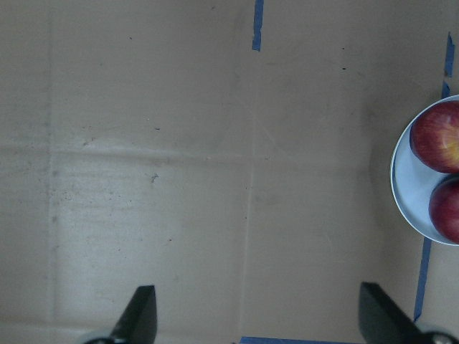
**Question:** What planar move lines the claw up with the plate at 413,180, no forward motion? A rough figure will do.
**Answer:** 8in to the right, 1in up

**Question:** Required end-effector translation to the dark apple at 434,134? A rough figure will do.
**Answer:** 8in to the right, 3in up, 8in forward

**Question:** How far ahead of the fingertips, along the gripper's axis, is the plate? A rough figure will do.
**Answer:** ~10in

